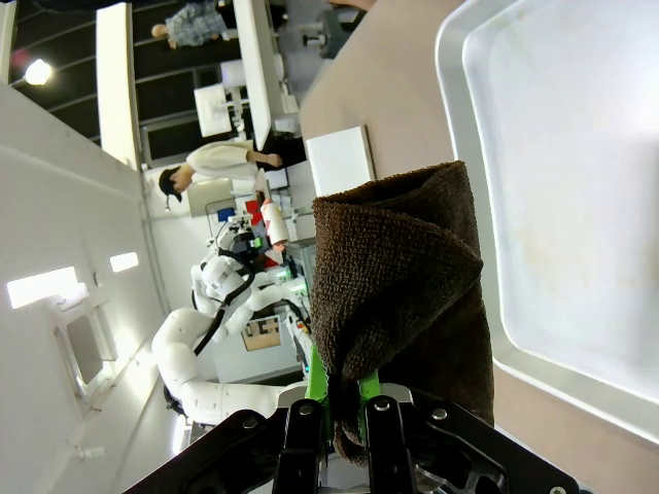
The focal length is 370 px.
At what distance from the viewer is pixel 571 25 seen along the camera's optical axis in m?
0.20

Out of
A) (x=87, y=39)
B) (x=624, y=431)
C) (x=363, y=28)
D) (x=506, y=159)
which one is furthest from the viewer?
(x=87, y=39)

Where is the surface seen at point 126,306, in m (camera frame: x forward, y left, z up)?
(3.644, 2.199, -0.565)

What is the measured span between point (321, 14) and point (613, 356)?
222.7cm

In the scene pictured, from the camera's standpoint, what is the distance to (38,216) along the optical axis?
2.22 m

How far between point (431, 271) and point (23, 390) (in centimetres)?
245.2

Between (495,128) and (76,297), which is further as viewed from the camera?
(76,297)

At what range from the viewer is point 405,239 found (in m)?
0.12

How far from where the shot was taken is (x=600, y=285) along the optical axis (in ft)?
0.80

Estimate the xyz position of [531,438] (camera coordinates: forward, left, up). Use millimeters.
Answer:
(352, -233, -213)

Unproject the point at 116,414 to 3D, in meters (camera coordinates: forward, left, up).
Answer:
(2.646, 1.810, -1.366)

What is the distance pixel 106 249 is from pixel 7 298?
1.90 meters

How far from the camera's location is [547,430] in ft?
1.07

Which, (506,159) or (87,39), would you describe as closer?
(506,159)

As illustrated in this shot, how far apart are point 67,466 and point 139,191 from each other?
419.1 cm

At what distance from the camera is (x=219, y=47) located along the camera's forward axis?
486.5 centimetres

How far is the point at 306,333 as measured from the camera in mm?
2583

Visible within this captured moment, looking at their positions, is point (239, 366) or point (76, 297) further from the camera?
point (239, 366)

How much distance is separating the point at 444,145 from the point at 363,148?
0.22m

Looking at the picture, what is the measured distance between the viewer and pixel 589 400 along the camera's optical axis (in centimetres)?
24.4

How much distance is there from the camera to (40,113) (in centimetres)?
232.8

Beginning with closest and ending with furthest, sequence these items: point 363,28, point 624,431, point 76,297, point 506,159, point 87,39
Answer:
point 624,431 < point 506,159 < point 363,28 < point 76,297 < point 87,39

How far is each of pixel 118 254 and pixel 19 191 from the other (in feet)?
6.22
